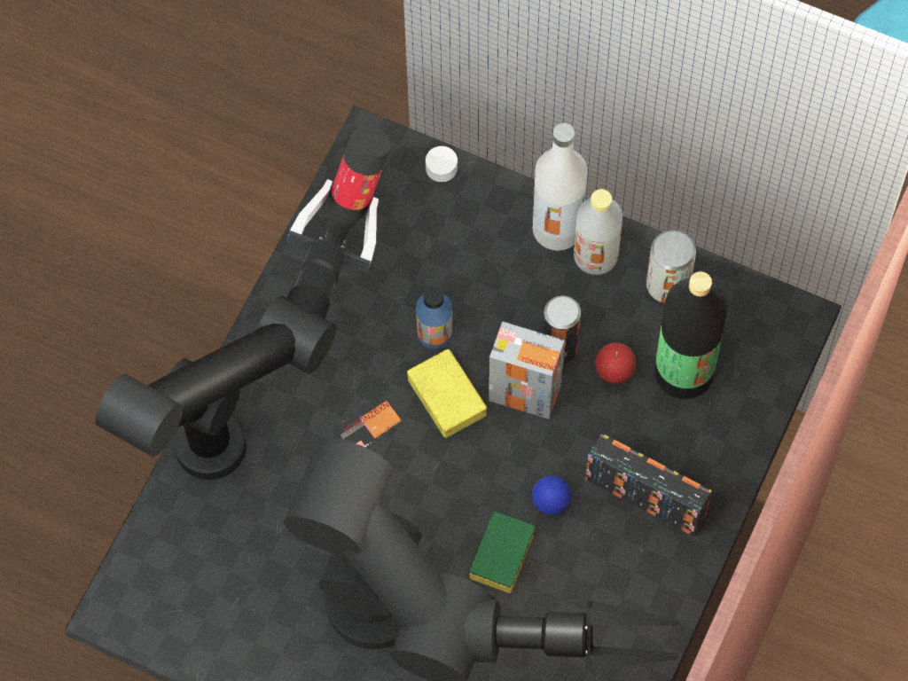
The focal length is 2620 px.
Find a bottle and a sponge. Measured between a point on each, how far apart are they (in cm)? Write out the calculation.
Bottle: pixel (559, 191), depth: about 378.8 cm
Sponge: pixel (447, 394), depth: about 382.5 cm
Offset in the image plane: about 33.6 cm
Depth offset = 382.5 - 378.8 = 3.7 cm
Total distance = sqrt(offset in the image plane^2 + depth offset^2) = sqrt(33.6^2 + 3.7^2) = 33.8 cm
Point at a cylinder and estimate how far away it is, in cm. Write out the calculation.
Pixel: (441, 164)
Edge pixels: (441, 146), (441, 181)
Size in pixels = 181 - 146 = 35 px
Physical size: about 5.4 cm
Distance from the camera = focal length * physical size / size in pixels = 2620 * 5.4 / 35 = 404.2 cm
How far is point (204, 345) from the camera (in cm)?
487.1
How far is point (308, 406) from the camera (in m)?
3.859
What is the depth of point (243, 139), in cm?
504.7
